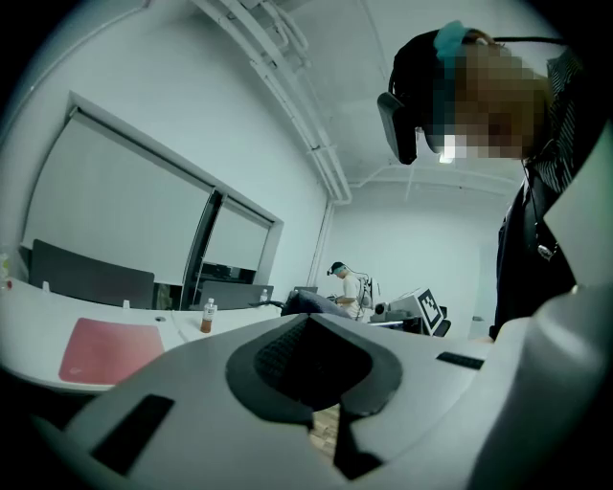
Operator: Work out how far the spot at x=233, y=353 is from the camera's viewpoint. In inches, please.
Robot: approx. 2.1 inches
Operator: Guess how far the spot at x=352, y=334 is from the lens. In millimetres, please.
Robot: approx. 76 millimetres
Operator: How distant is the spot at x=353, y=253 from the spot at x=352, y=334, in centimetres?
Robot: approx. 210.9 centimetres
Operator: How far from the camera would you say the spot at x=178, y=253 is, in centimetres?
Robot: approx. 68.8 centimetres
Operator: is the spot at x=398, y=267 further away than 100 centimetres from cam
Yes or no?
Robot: yes
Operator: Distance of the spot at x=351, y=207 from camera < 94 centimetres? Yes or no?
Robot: no
